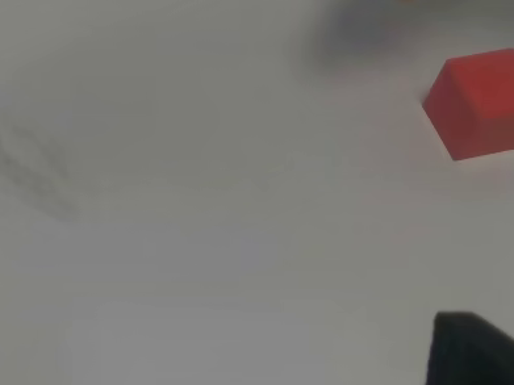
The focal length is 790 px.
**How far does the arm still need to advance before the fingertips are even with the red cube at 485,103? Give it in millimetres. Answer in JSON.**
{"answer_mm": 281}

**Give the horizontal offset in the image from the fingertips to the red cube at 485,103. Give it in millimetres. Answer in JSON. Count right as positive.**
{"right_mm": 162}

